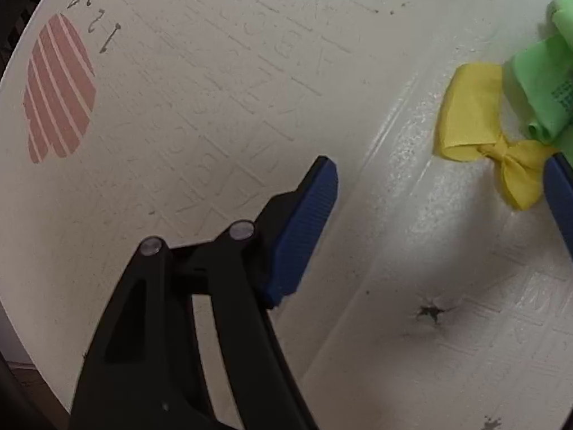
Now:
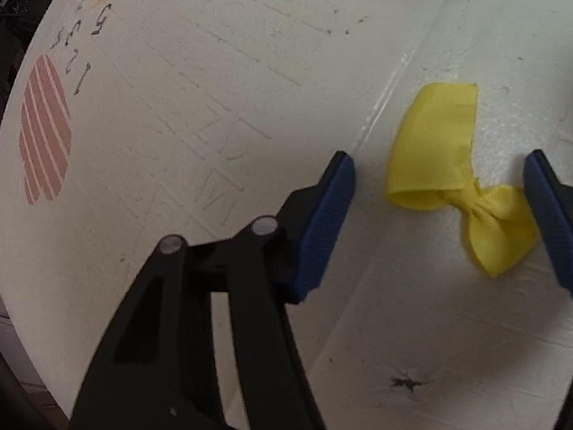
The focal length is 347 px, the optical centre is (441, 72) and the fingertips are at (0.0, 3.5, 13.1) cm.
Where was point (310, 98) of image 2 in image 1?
[359, 64]
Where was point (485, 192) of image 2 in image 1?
[513, 145]
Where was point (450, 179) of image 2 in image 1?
[484, 136]
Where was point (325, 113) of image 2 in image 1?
[373, 78]
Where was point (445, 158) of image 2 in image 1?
[478, 120]
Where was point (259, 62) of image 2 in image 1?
[312, 32]
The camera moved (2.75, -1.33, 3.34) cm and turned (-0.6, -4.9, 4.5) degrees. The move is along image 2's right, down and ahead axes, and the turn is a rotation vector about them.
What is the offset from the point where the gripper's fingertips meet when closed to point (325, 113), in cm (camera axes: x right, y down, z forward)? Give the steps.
Match in image 1: (373, 78)
Lens distortion: small
Without the rotation = (373, 78) rotated by (0.6, 4.9, -4.5) degrees = (404, 78)
Parallax in x = 404 - 325 = 79 px
Pixels from centre = 404 - 441 = -37 px
Depth = (focal length * move right - pixels from centre * move ahead) / parallax = (347 * 2.75 - (-37) * 3.34) / 79 = (954.25 - (-123.58)) / 79 = 1077.83 / 79 = 13.6 cm
Right of the camera: about -4.8 cm
Down from the camera: about 1.7 cm
From the fingertips = (right, down, depth) - fingertips = (-4.8, 1.7, 13.6) - (0.0, 3.5, 13.1) = (-4.8, -1.8, 0.5) cm
Is that point where the fingertips would close? maybe
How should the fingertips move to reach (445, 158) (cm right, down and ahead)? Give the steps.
Match in image 1: (478, 120)
Lens distortion: small
Without the rotation = (478, 120) rotated by (0.6, 4.9, -4.5) degrees = (512, 113)
Parallax in x = 512 - 445 = 67 px
Pixels from centre = 512 - 441 = 71 px
Depth = (focal length * move right - pixels from centre * move ahead) / parallax = (347 * 2.75 - 71 * 3.34) / 67 = (954.25 - 237.14) / 67 = 717.11 / 67 = 10.7 cm
Right of the camera = (x - centre x) * depth / focal length = (445 - 441) * 10.7 / 347 = 0.1 cm
Down from the camera = (y - centre y) * depth / focal length = (158 - 72) * 10.7 / 347 = 2.7 cm
From the fingertips = (right, down, depth) - fingertips = (0.1, 2.7, 10.7) - (0.0, 3.5, 13.1) = (0.1, -0.8, -2.4) cm
Is that point where the fingertips would close? maybe
